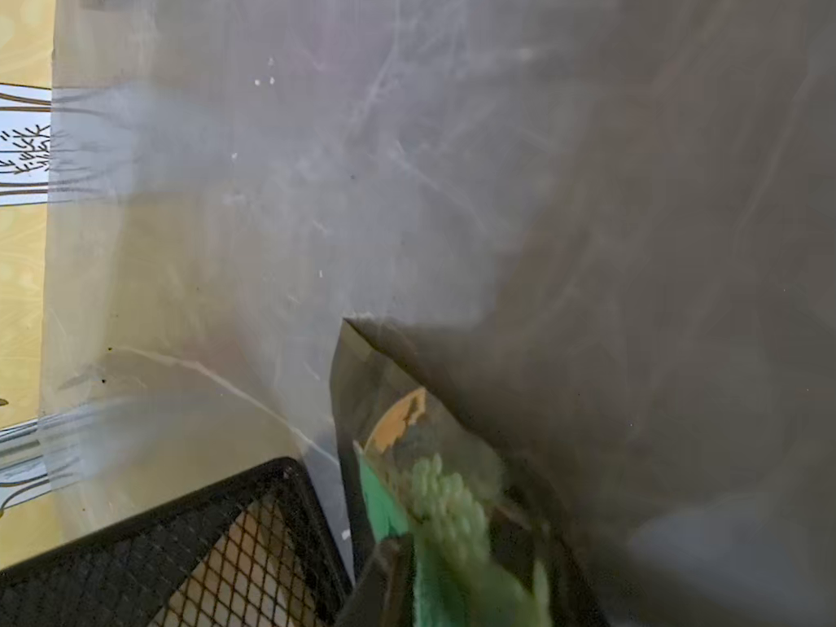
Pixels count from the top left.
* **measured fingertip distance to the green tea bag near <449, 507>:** 1.2 centimetres
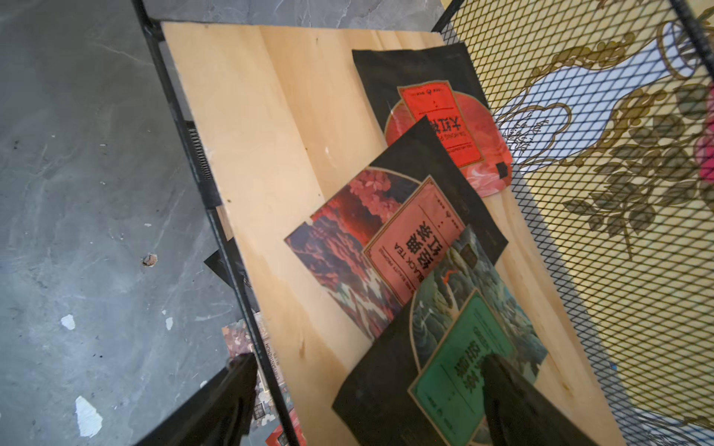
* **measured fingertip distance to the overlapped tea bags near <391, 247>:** 4.4 centimetres
